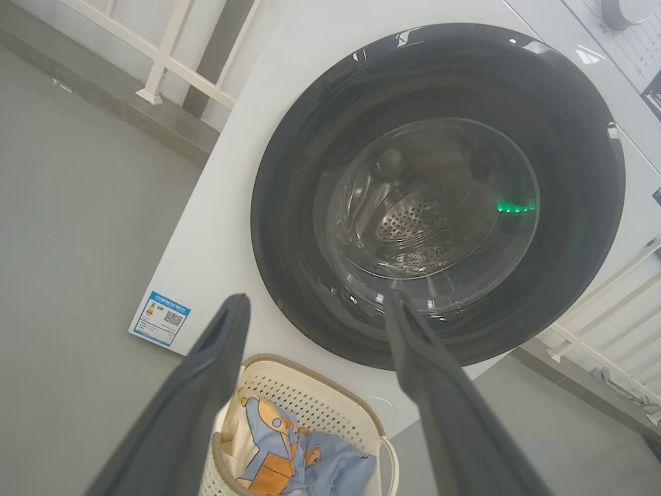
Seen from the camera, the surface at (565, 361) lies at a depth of 1.607 m.
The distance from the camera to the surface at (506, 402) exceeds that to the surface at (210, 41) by 0.243 m.
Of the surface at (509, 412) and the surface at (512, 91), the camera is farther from the surface at (509, 412).
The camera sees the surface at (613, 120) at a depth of 0.388 m.
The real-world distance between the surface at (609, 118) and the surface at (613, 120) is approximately 0.010 m.
